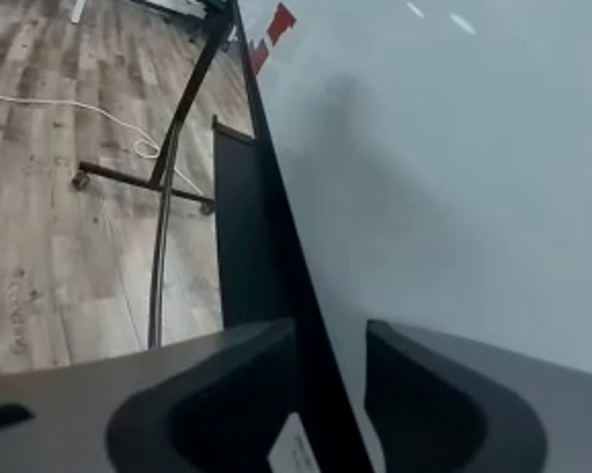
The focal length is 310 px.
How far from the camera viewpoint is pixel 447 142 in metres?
0.113

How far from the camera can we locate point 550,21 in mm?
74

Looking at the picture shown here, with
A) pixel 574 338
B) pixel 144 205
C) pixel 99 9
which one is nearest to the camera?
pixel 574 338

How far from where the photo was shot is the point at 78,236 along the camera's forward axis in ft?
3.357

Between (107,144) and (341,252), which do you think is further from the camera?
(107,144)

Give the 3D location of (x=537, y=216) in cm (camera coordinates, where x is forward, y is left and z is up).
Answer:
(8.1, -7.5, 0.3)

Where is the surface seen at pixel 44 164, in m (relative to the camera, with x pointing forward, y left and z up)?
(1.082, 1.046, 0.244)

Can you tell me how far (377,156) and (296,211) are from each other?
0.234ft

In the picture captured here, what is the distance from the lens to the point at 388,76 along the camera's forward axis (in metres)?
0.149

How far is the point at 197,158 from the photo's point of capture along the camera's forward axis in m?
1.636

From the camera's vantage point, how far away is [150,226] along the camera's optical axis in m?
1.217

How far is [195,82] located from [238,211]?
3.176ft

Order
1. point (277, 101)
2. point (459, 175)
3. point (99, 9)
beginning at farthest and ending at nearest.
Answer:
point (99, 9), point (277, 101), point (459, 175)

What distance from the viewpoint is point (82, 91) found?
56.81 inches

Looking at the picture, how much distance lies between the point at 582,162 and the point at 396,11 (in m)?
0.144

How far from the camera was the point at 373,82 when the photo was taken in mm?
158

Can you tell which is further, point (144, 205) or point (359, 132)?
point (144, 205)

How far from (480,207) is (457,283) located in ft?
0.093

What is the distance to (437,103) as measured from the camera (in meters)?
0.119

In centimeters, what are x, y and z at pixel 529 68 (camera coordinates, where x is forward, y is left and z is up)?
(8.3, -8.5, 5.8)

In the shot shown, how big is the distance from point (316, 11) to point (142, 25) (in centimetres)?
285.5

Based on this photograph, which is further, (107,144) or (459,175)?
(107,144)

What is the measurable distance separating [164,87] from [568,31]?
7.305ft
